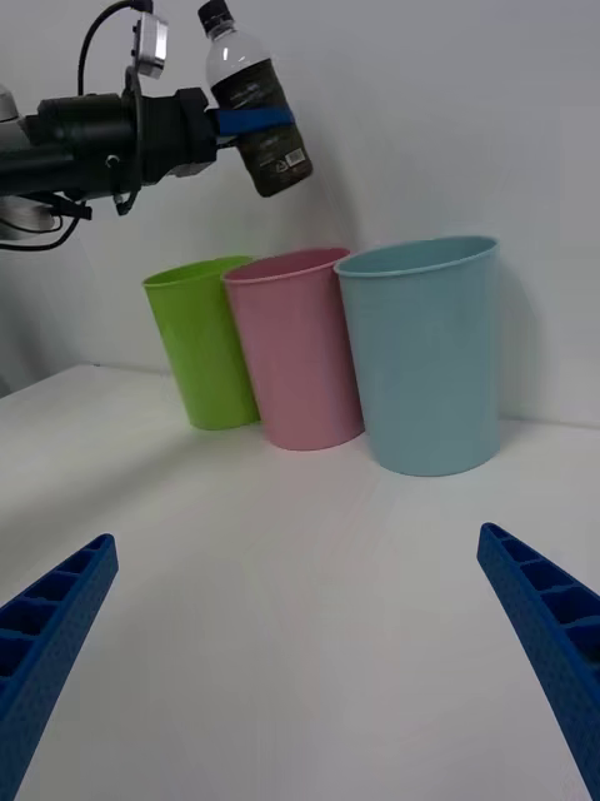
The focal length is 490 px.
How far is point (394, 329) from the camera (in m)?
0.42
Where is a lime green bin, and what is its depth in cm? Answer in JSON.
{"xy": [206, 341], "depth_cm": 61.1}
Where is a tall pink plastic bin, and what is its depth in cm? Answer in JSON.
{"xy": [301, 352], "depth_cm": 51.3}
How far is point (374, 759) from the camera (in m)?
0.27
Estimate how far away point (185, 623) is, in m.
0.37
